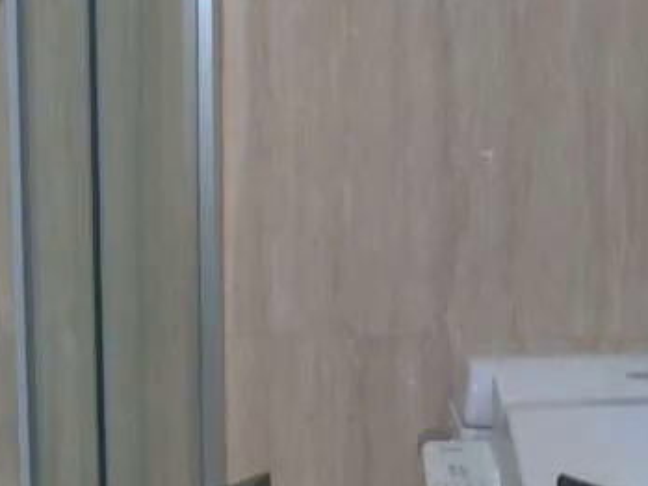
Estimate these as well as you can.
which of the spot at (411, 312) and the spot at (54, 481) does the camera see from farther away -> The spot at (411, 312).
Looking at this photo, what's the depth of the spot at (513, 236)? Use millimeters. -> 987 millimeters.
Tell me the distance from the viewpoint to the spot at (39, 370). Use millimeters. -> 584 millimeters.
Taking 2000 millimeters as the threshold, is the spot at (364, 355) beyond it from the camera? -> Nope.
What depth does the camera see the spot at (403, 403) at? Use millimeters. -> 987 millimeters.
